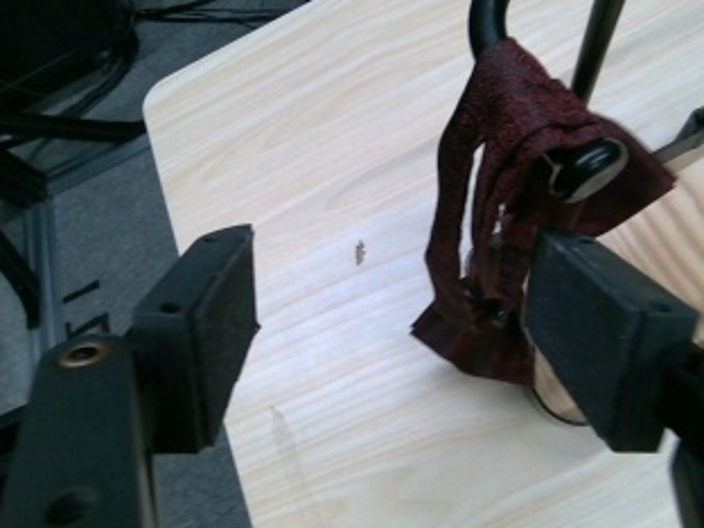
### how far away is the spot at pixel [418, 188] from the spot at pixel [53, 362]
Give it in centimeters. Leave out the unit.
25.7

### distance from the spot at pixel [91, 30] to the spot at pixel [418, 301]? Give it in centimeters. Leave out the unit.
139.3

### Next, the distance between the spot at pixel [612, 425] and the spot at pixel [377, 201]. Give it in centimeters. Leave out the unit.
24.2

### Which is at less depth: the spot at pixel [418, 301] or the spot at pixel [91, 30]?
spot at pixel [418, 301]

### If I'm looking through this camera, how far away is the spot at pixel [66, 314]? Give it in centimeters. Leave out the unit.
112.6

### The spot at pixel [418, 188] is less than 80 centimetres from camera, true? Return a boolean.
true

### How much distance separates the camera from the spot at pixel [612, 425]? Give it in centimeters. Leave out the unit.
7.6

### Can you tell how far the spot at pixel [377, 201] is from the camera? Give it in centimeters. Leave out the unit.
30.8

